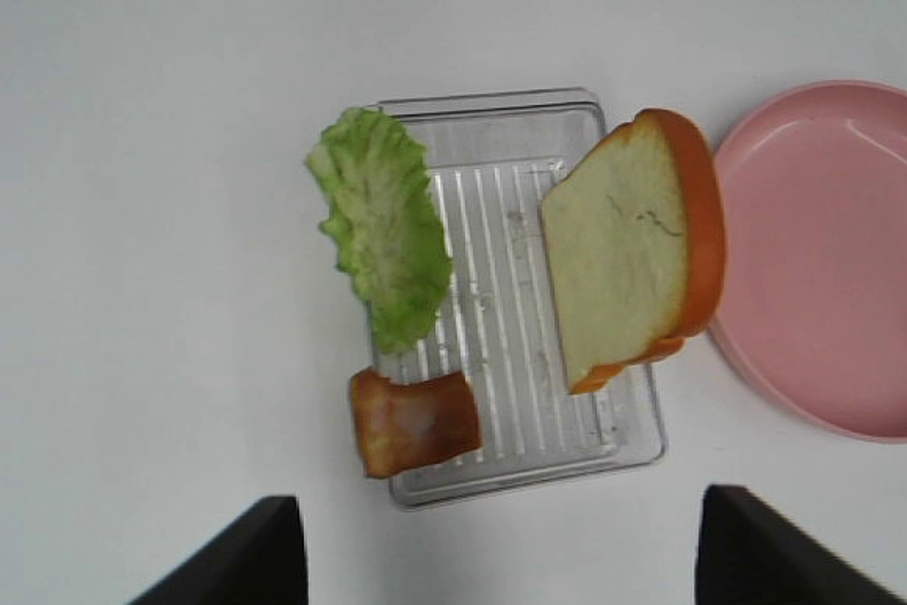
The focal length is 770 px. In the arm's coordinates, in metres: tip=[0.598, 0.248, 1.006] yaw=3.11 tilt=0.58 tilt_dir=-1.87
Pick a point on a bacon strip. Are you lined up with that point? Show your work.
Bacon strip: at (422, 423)
Spot straight below the gripper: (389, 506)
Gap right in the picture ≈ 0.015 m
Gap up in the picture ≈ 0.040 m
Picture right, in the arm's axes = (cos(yaw), sin(yaw)) = (cos(3.11), sin(3.11)) = (-1.000, 0.032)
Picture up, in the arm's axes = (-sin(yaw), cos(yaw)) = (-0.032, -1.000)
Move = gap right × picture right + gap up × picture up = 0.015 × (-1.000, 0.032) + 0.040 × (-0.032, -1.000) = (-0.016, -0.040) m
Goal = tip + move = (0.598, 0.248) + (-0.016, -0.040) = (0.582, 0.208) m
Length of the move = √((-0.016)² + (-0.040)²) = 0.043 m
Lined up (within 0.02 m)? 0.043 ≥ 0.02, so no
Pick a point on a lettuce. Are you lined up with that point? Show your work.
Lettuce: at (365, 163)
Spot straight below the gripper: (389, 506)
Gap right in the picture ≈ -0.020 m
Gap up in the picture ≈ 0.161 m
Picture right, in the arm's axes = (cos(yaw), sin(yaw)) = (cos(3.11), sin(3.11)) = (-1.000, 0.032)
Picture up, in the arm's axes = (-sin(yaw), cos(yaw)) = (-0.032, -1.000)
Move = gap right × picture right + gap up × picture up = -0.020 × (-1.000, 0.032) + 0.161 × (-0.032, -1.000) = (0.015, -0.162) m
Goal = tip + move = (0.598, 0.248) + (0.015, -0.162) = (0.613, 0.086) m
Length of the move = √(0.015² + (-0.162)²) = 0.163 m
Lined up (within 0.02 m)? 0.163 ≥ 0.02, so no
